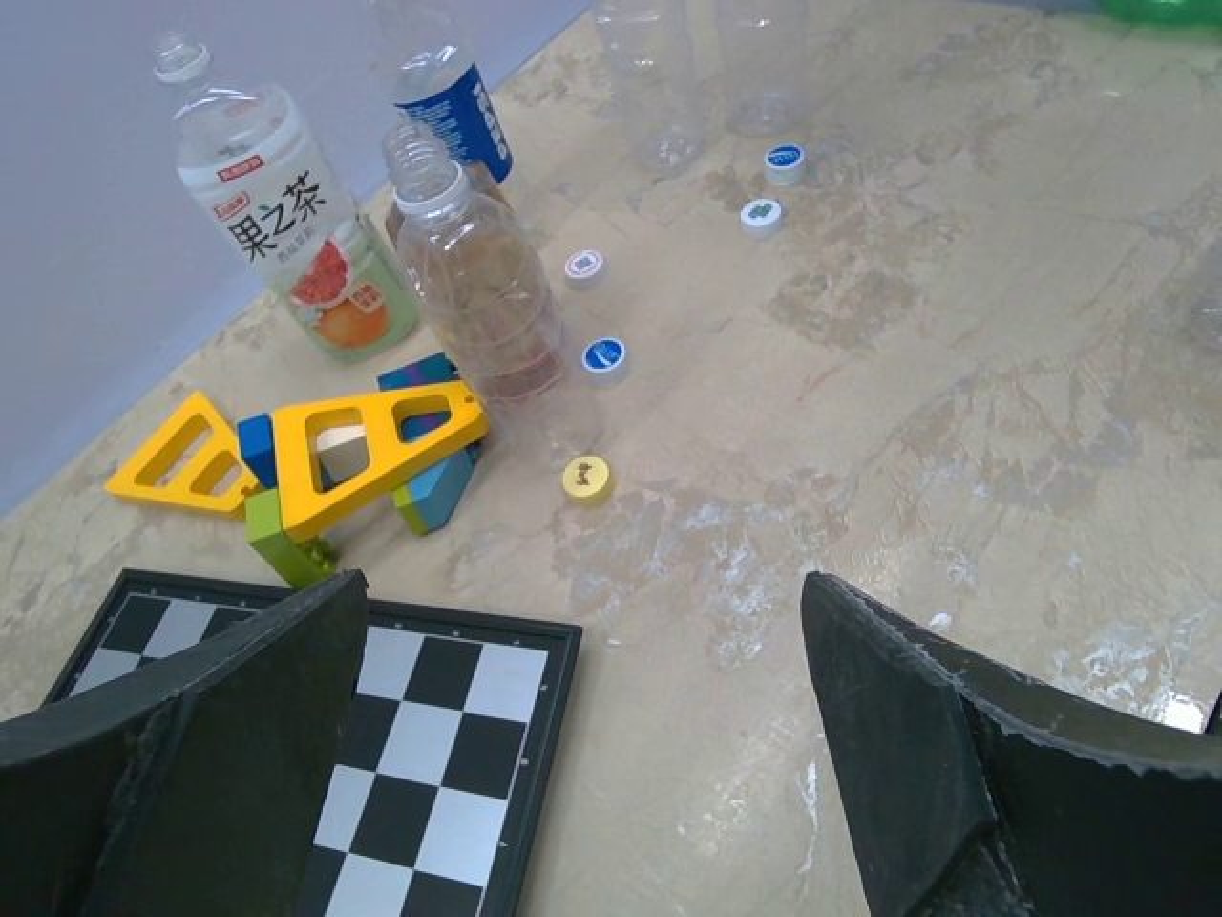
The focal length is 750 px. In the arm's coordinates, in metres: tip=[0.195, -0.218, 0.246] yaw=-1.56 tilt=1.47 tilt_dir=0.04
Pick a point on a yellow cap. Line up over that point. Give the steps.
Yellow cap: at (587, 476)
Going straight down, the gripper lands at: (733, 816)
Error right in the picture: about -0.068 m
Error up in the picture: about 0.185 m
Picture right, in the arm's axes = (cos(yaw), sin(yaw)) = (cos(-1.56), sin(-1.56)) = (0.011, -1.000)
Picture up, in the arm's axes = (-sin(yaw), cos(yaw)) = (1.000, 0.011)
Move = error right * picture right + error up * picture up = -0.068 * (0.011, -1.000) + 0.185 * (1.000, 0.011) = (0.184, 0.070) m
Goal = tip + move = (0.195, -0.218) + (0.184, 0.070) = (0.379, -0.148) m
Distance to move = sqrt(0.184^2 + 0.070^2) = 0.197 m
Lined up already (within 0.02 m)? 0.197 >= 0.02, so no
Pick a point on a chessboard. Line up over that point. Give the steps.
Chessboard: at (447, 749)
Going straight down, the gripper lands at: (733, 816)
Error right in the picture: about -0.132 m
Error up in the picture: about 0.031 m
Picture right, in the arm's axes = (cos(yaw), sin(yaw)) = (cos(-1.56), sin(-1.56)) = (0.011, -1.000)
Picture up, in the arm's axes = (-sin(yaw), cos(yaw)) = (1.000, 0.011)
Move = error right * picture right + error up * picture up = -0.132 * (0.011, -1.000) + 0.031 * (1.000, 0.011) = (0.030, 0.132) m
Goal = tip + move = (0.195, -0.218) + (0.030, 0.132) = (0.225, -0.086) m
Distance to move = sqrt(0.030^2 + 0.132^2) = 0.135 m
Lined up already (within 0.02 m)? 0.135 >= 0.02, so no
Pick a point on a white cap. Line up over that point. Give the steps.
White cap: at (760, 214)
Going straight down, the gripper lands at: (733, 816)
Error right in the picture: about 0.057 m
Error up in the picture: about 0.390 m
Picture right, in the arm's axes = (cos(yaw), sin(yaw)) = (cos(-1.56), sin(-1.56)) = (0.011, -1.000)
Picture up, in the arm's axes = (-sin(yaw), cos(yaw)) = (1.000, 0.011)
Move = error right * picture right + error up * picture up = 0.057 * (0.011, -1.000) + 0.390 * (1.000, 0.011) = (0.391, -0.053) m
Goal = tip + move = (0.195, -0.218) + (0.391, -0.053) = (0.586, -0.271) m
Distance to move = sqrt(0.391^2 + (-0.053)^2) = 0.395 m
Lined up already (within 0.02 m)? 0.395 >= 0.02, so no
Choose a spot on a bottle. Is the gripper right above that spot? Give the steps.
Bottle: at (252, 163)
Going straight down, the gripper lands at: (733, 816)
Error right in the picture: about -0.225 m
Error up in the picture: about 0.325 m
Picture right, in the arm's axes = (cos(yaw), sin(yaw)) = (cos(-1.56), sin(-1.56)) = (0.011, -1.000)
Picture up, in the arm's axes = (-sin(yaw), cos(yaw)) = (1.000, 0.011)
Move = error right * picture right + error up * picture up = -0.225 * (0.011, -1.000) + 0.325 * (1.000, 0.011) = (0.323, 0.229) m
Goal = tip + move = (0.195, -0.218) + (0.323, 0.229) = (0.518, 0.011) m
Distance to move = sqrt(0.323^2 + 0.229^2) = 0.396 m
Lined up (within 0.02 m)? 0.396 >= 0.02, so no
